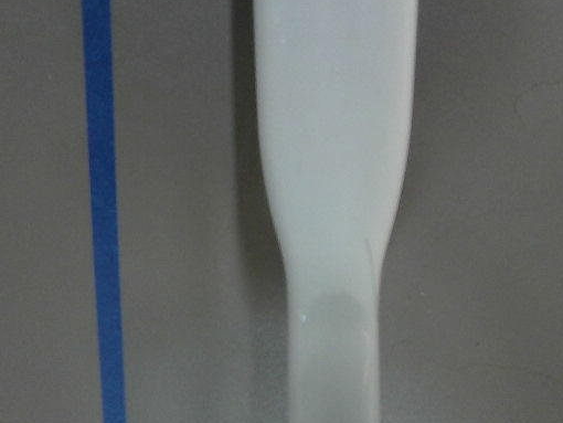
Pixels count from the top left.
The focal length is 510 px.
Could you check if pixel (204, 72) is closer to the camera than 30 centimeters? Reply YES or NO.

YES.

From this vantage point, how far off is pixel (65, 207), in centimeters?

About 20 centimeters.

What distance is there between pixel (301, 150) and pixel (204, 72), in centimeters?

About 6 centimeters.

